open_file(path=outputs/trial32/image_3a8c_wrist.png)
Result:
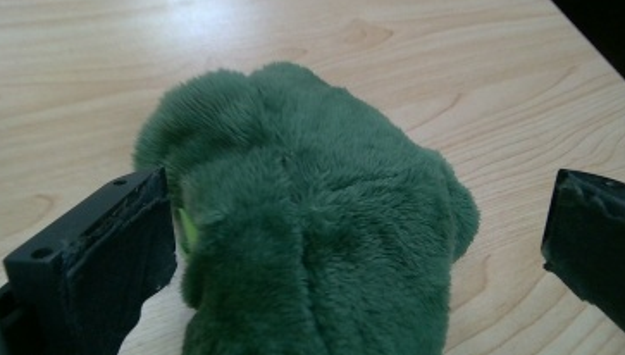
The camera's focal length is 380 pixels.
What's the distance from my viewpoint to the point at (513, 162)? It's roughly 22.3 cm from the lens.
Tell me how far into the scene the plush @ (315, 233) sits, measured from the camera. About 10.3 cm from the camera.
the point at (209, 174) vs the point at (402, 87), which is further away The point at (402, 87) is further.
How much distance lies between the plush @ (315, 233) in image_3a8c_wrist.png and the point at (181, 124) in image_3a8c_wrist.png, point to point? ~6.1 cm
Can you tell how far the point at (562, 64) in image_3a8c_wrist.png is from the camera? Somewhere near 27.9 cm.
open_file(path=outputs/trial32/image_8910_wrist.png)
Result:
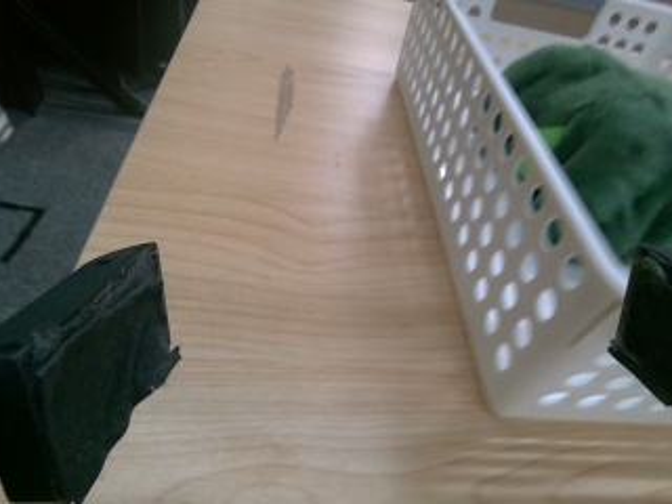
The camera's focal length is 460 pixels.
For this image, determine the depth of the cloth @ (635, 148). The camera is 19.9 cm from the cloth @ (635, 148).
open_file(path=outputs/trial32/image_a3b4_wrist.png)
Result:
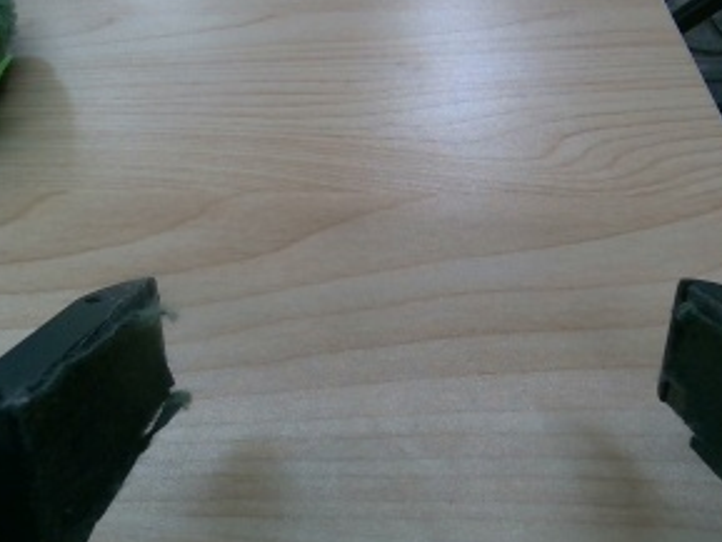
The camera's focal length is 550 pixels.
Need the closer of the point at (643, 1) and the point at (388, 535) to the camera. Looks like the point at (388, 535).
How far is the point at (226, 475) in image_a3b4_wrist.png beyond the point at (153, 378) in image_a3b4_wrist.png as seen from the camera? Around 2.4 cm deeper.
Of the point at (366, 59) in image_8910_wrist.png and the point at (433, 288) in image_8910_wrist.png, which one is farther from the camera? The point at (366, 59) in image_8910_wrist.png is the more distant one.
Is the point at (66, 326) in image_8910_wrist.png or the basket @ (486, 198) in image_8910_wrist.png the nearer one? The point at (66, 326) in image_8910_wrist.png, by the look of it.
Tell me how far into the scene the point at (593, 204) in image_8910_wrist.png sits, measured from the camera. Close to 19.9 cm.
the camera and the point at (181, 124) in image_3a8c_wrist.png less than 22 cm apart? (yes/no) Yes
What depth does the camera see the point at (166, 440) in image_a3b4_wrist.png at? Somewhere near 11.4 cm.
